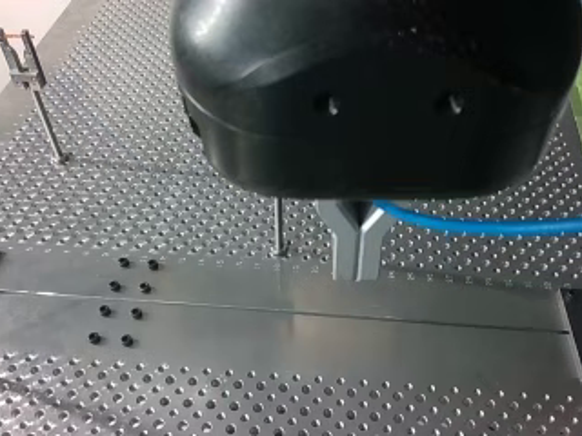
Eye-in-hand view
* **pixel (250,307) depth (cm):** 54.0
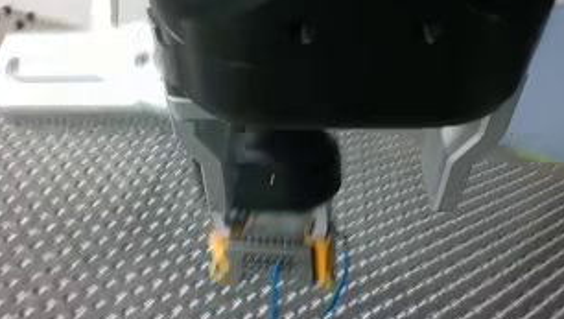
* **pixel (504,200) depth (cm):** 64.6
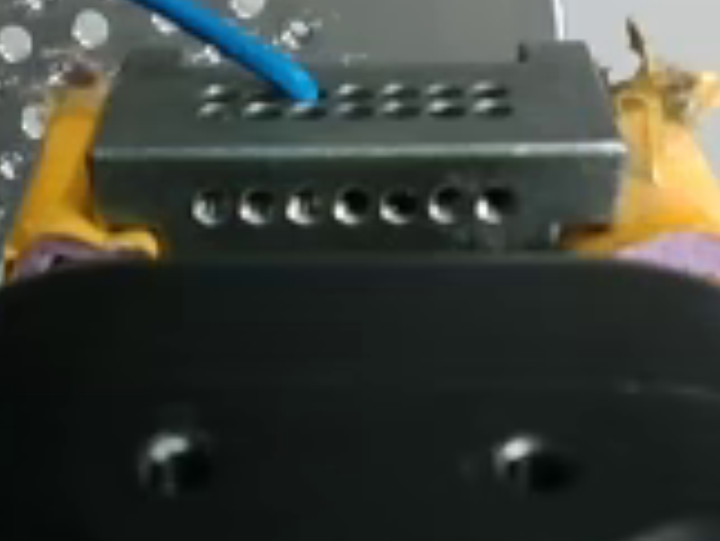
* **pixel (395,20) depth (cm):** 33.8
